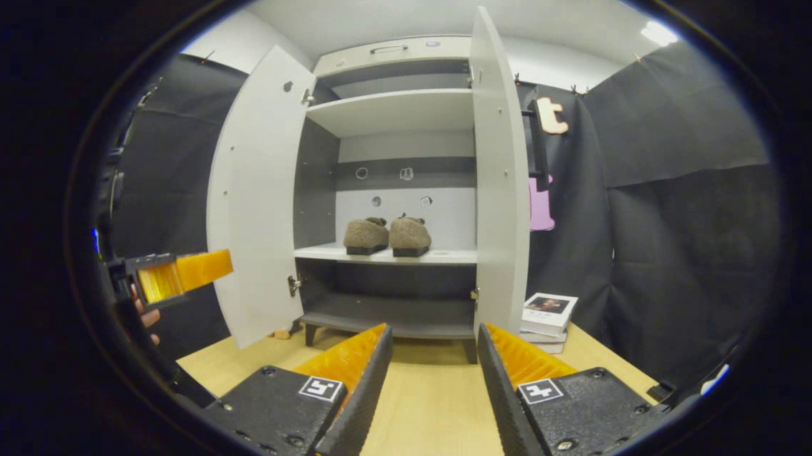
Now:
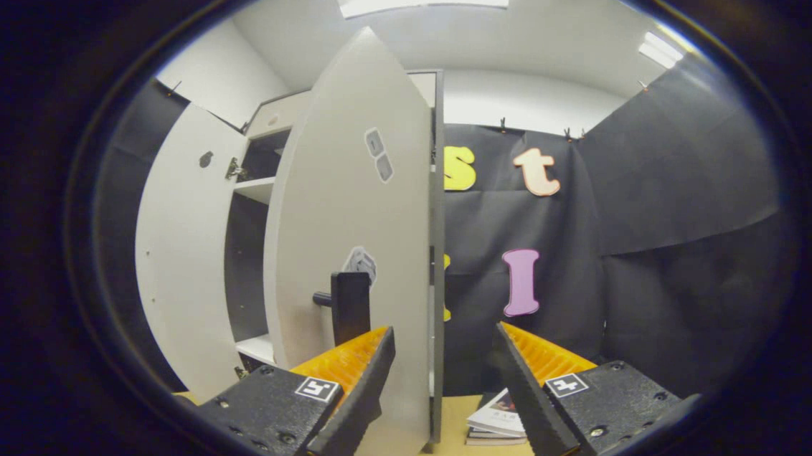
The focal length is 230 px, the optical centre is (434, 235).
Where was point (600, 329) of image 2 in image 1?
[609, 258]
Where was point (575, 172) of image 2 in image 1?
[581, 118]
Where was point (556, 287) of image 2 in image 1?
[569, 210]
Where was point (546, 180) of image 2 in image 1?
[556, 122]
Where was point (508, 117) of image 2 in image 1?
[522, 73]
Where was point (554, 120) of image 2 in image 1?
[562, 78]
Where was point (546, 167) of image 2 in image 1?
[556, 112]
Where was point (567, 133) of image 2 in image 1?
[573, 88]
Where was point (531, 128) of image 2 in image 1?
[542, 83]
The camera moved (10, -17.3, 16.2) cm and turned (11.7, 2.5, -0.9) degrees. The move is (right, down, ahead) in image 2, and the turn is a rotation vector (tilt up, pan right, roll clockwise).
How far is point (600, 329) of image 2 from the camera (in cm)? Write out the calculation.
Same point in image 1: (609, 258)
Lens distortion: too large to triangulate
Depth by eye ≈ 76.0 cm
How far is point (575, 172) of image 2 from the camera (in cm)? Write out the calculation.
Same point in image 1: (581, 118)
Lens distortion: too large to triangulate
Depth by eye ≈ 90.9 cm
